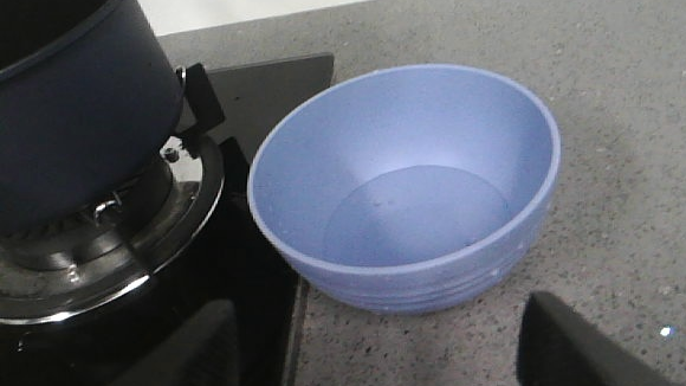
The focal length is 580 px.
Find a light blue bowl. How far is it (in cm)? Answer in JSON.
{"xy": [400, 188], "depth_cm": 34.5}
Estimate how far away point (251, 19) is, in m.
0.593
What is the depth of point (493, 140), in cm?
31.8
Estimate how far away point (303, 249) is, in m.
0.301
